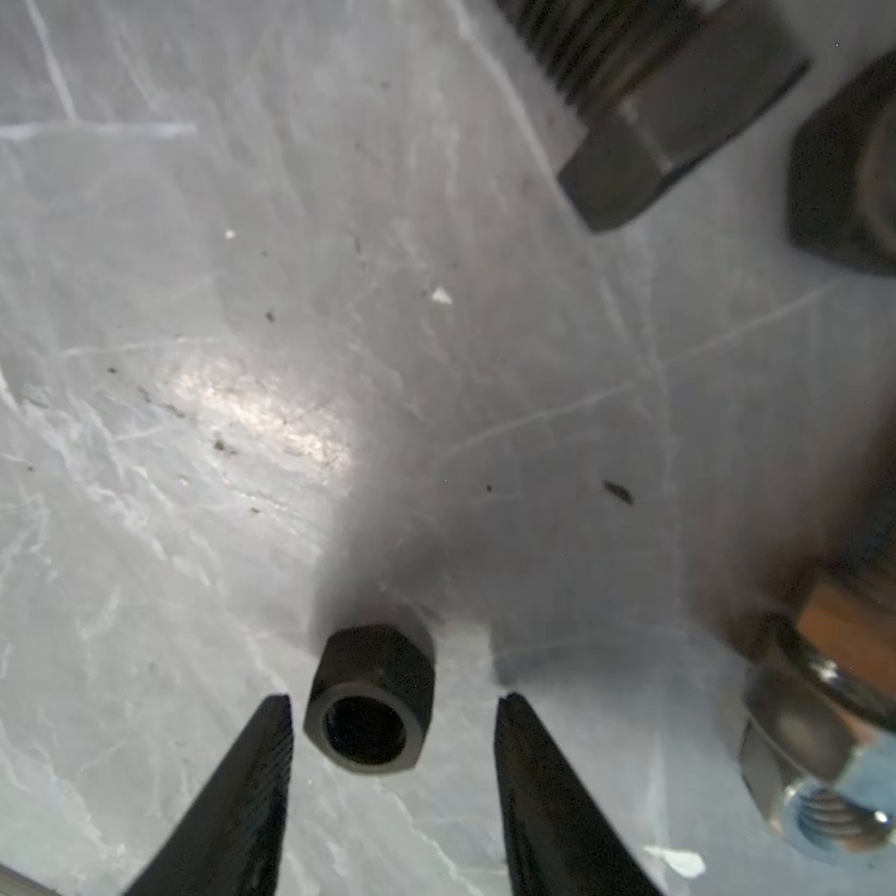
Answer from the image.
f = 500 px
To drag a cursor across this photo from the black nut at (372,695) to the silver nut at (879,754), which way would you move the mouse, left or right?
Answer:
Right.
To help someone find the silver nut at (879,754), should I tell them to look right of the black nut at (372,695) in the image?
Answer:
Yes.
